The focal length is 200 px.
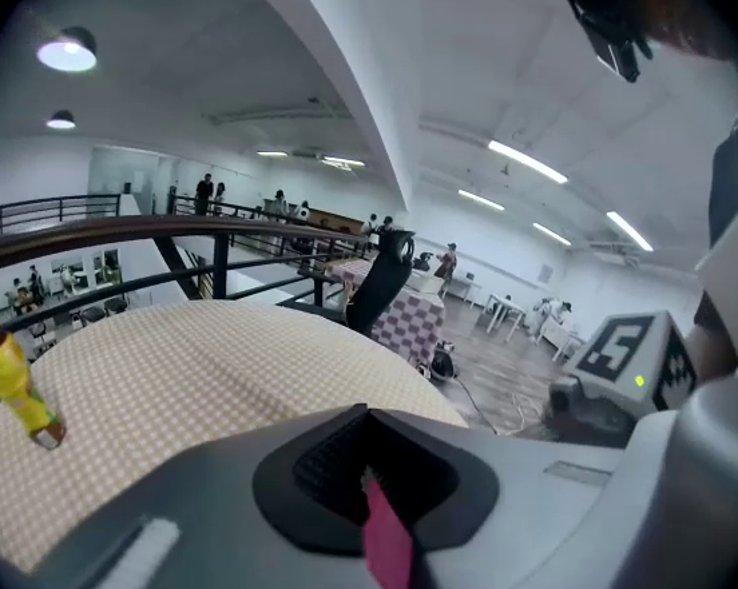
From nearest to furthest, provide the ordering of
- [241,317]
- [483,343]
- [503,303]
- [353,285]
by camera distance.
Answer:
[241,317] < [353,285] < [483,343] < [503,303]

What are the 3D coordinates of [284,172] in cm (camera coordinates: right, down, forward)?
(-299.9, -440.0, 641.0)

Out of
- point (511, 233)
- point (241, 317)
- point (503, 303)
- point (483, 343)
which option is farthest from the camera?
point (511, 233)

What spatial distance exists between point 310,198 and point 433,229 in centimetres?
421.3

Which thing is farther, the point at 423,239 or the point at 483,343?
the point at 423,239

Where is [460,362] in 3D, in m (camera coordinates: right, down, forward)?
(1.262, 0.924, 2.541)

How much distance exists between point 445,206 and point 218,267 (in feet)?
22.429

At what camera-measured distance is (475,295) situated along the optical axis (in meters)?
6.377

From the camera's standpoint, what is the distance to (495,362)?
2.814 meters

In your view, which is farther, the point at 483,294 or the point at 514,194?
the point at 483,294

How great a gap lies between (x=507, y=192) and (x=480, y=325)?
4.137m

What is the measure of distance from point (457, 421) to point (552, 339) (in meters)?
6.992

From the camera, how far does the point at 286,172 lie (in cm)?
640.5

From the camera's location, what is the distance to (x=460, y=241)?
6.276m

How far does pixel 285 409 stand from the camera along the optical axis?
1.086 feet

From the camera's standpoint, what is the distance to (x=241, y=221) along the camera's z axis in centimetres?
91.0

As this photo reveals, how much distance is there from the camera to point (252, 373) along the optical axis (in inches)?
15.06

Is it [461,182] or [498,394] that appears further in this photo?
[461,182]

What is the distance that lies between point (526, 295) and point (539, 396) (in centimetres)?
505.6

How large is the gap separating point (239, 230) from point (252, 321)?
0.594 m

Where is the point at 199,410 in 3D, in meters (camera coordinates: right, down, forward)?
(-0.292, 0.195, 0.253)

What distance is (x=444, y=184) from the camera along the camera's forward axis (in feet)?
19.843

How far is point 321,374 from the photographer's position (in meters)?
0.460
